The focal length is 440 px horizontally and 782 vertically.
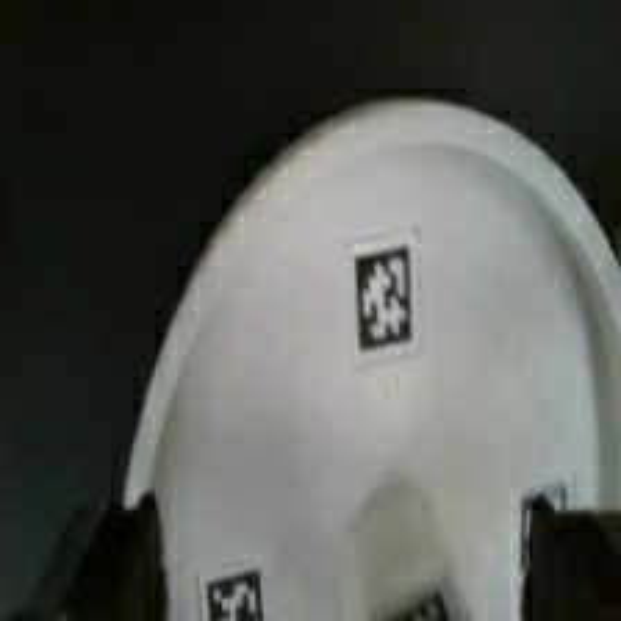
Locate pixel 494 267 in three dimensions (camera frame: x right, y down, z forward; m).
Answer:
(0.065, -0.008, 0.159)

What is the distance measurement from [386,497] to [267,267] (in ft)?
0.222

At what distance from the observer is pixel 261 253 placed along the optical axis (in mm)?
147

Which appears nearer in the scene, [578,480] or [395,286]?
[395,286]

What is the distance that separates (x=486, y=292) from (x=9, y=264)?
0.532 feet

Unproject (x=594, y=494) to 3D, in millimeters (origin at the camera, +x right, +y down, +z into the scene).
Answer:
(116, 44, 182)

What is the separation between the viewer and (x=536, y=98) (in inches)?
6.08

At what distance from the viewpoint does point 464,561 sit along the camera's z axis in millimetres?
179

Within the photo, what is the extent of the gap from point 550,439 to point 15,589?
0.673 feet

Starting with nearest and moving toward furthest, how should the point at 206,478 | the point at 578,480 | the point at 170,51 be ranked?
the point at 170,51 < the point at 206,478 < the point at 578,480

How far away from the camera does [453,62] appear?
5.86 inches

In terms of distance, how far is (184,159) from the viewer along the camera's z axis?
143 millimetres

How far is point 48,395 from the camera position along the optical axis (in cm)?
14.9

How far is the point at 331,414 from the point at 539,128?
0.094 m

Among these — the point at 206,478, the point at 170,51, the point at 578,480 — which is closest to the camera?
the point at 170,51

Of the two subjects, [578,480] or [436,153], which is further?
[578,480]

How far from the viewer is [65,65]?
0.439 ft

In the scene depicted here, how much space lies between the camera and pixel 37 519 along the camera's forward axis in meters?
0.156

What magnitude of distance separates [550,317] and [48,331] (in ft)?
0.584

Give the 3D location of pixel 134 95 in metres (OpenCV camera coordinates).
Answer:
(-0.057, -0.037, 0.138)

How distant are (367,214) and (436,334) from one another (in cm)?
3.7

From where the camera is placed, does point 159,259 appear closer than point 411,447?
Yes

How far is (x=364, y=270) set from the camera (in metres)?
0.153
